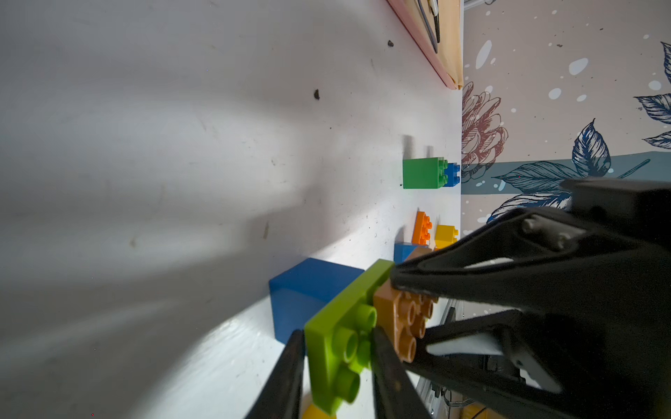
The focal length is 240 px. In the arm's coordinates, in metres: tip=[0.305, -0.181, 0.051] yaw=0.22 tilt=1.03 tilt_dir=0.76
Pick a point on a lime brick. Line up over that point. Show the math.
Lime brick: pixel (341, 326)
Where the gripper would land: (288, 319)
Gap right in the image ~ -0.008 m (measured parallel to the ground, though from here the point appears right of the landing spot)
Gap up in the image ~ 0.009 m (measured parallel to the ground, though from here the point appears below the landing spot)
Image right, in the arm's axes = (cos(yaw), sin(yaw)) = (cos(0.22), sin(0.22)) = (0.976, 0.218)
Image up, in the arm's axes = (-sin(yaw), cos(yaw)) = (-0.218, 0.976)
Move = gap right * image right + gap up * image up = -0.008 * (0.976, 0.218) + 0.009 * (-0.218, 0.976) = (-0.010, 0.007) m
Target = tip + move = (0.305, -0.181) + (-0.010, 0.007) = (0.295, -0.174) m
Distance to move = sqrt((-0.010)**2 + 0.007**2) = 0.012 m
Lined up already (within 0.02 m)? 0.012 < 0.02, so yes
